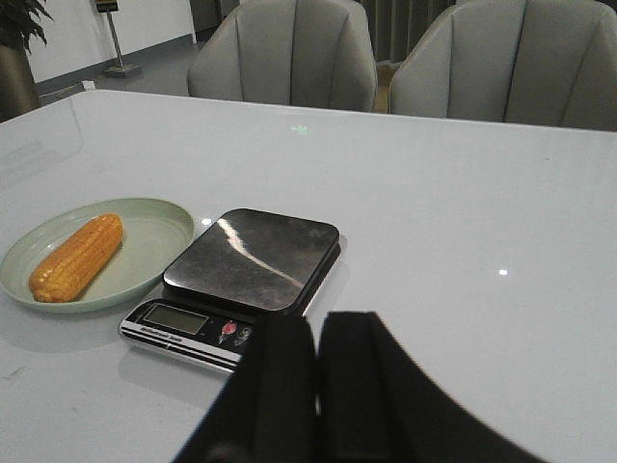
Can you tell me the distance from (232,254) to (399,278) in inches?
6.67

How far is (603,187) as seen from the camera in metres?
0.623

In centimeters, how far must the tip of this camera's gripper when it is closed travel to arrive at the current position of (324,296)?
34.8

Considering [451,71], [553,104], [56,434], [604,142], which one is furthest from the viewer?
[451,71]

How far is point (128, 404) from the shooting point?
368 millimetres

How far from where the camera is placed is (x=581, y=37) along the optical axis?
0.970 m

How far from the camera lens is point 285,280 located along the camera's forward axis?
1.393 feet

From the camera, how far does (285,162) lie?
0.736 meters

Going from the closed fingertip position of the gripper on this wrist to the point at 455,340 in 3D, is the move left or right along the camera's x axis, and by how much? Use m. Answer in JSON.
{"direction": "right", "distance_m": 0.125}

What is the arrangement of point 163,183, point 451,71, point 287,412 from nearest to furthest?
1. point 287,412
2. point 163,183
3. point 451,71

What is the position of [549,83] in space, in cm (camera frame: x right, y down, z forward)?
(51.9, -29.0, 101.8)

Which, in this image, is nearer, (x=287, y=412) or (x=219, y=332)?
(x=287, y=412)

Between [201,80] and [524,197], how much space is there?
88.2 centimetres

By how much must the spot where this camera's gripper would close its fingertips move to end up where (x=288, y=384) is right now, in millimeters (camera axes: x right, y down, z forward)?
(-6, -3, -33)

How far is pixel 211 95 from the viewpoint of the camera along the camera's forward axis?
123.8 cm

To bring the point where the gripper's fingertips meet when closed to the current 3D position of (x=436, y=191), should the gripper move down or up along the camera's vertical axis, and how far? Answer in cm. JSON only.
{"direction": "up", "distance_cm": 7.0}

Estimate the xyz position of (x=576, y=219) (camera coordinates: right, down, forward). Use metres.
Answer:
(0.317, -0.001, 0.561)

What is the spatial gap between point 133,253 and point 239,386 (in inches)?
18.86

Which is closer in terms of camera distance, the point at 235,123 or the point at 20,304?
the point at 20,304

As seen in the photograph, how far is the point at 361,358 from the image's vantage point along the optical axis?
0.297 ft

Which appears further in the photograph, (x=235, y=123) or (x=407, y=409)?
(x=235, y=123)

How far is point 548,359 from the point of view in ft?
1.272

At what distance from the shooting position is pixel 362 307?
447 millimetres

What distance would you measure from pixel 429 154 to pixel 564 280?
1.038 ft

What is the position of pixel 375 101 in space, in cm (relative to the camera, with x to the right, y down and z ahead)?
(16.2, -27.4, 110.0)

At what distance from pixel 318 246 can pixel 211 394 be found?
0.169 meters
